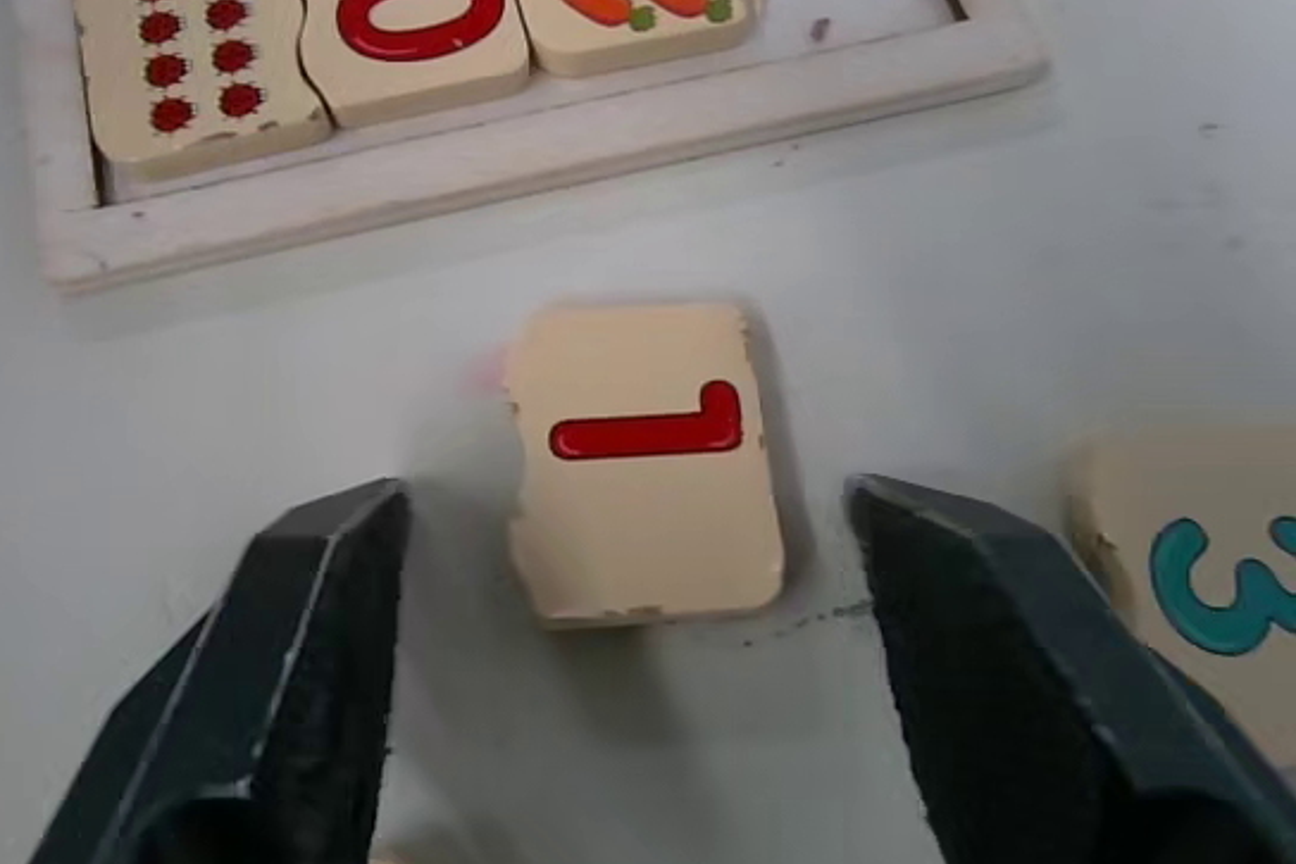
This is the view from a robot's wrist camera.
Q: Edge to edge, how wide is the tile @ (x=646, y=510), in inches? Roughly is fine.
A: 1in
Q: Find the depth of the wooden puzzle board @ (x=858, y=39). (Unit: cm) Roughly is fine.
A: 12cm
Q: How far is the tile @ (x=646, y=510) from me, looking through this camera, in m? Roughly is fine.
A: 0.10m
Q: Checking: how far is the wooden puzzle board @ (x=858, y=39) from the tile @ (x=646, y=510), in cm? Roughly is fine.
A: 7cm
